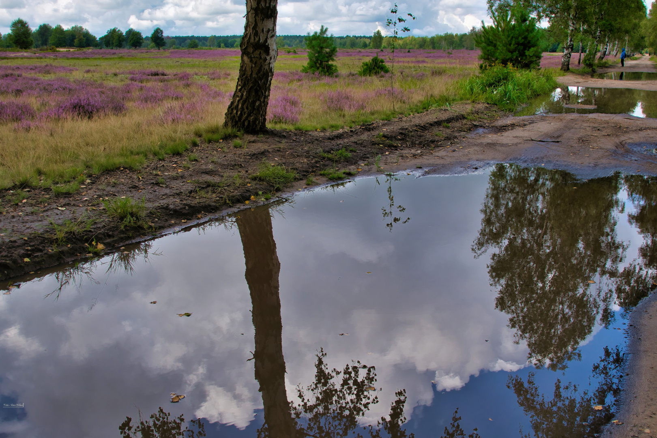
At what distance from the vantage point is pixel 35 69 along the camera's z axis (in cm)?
2475

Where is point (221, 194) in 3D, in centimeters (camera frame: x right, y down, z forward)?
(-164, -37, 575)

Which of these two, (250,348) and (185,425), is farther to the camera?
(250,348)

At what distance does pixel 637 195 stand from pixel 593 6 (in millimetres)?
30509

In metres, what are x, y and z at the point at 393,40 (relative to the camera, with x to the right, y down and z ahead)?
(2.11, -5.83, 12.25)

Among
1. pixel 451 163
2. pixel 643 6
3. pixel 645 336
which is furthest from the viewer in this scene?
pixel 643 6

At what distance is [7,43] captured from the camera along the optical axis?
2904 inches

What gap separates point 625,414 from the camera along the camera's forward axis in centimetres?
227

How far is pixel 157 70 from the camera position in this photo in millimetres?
25734

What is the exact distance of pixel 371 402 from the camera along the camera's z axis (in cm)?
248

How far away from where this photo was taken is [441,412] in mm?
2393

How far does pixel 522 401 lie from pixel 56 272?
4.48m

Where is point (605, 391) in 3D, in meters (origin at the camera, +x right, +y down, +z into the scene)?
(1.81, 1.13, 2.46)

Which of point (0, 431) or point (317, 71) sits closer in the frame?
point (0, 431)

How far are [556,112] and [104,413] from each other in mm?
14211

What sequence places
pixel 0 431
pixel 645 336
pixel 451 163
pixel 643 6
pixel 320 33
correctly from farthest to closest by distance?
pixel 643 6
pixel 320 33
pixel 451 163
pixel 645 336
pixel 0 431

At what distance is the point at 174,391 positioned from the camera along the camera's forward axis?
8.42 feet

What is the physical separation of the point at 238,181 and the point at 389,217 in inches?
99.8

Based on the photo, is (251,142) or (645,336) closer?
(645,336)

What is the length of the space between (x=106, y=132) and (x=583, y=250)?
27.7ft

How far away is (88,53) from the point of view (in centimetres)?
5491

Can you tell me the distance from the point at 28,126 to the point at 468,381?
9.91 metres

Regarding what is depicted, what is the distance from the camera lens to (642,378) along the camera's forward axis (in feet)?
8.21
